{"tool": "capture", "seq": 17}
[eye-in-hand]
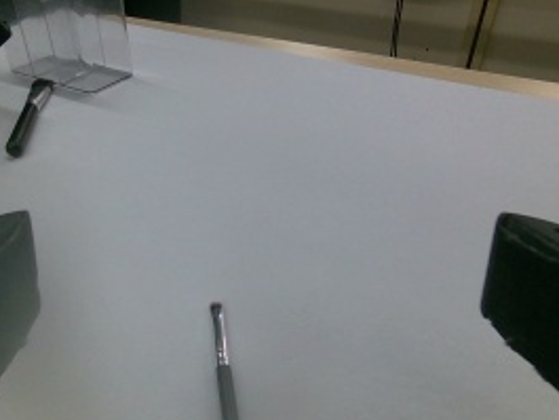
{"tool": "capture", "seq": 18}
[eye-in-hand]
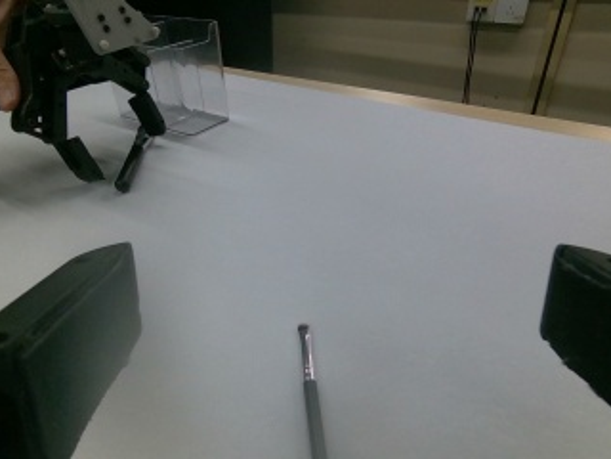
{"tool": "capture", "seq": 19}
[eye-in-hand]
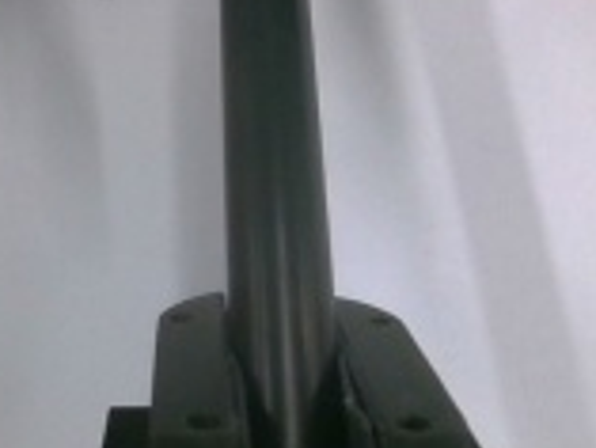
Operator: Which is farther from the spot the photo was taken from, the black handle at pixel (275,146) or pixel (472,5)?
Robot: Pixel (472,5)
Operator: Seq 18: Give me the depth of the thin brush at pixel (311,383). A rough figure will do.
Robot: 18 cm
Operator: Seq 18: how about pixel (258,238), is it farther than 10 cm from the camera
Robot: Yes
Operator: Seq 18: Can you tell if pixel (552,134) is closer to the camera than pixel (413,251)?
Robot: No
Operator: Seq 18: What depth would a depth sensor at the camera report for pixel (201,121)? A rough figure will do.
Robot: 43 cm
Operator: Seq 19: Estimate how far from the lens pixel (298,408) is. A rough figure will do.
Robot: 8 cm
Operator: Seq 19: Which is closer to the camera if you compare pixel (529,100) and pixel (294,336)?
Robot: Pixel (294,336)
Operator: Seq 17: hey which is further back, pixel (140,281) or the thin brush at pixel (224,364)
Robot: Pixel (140,281)
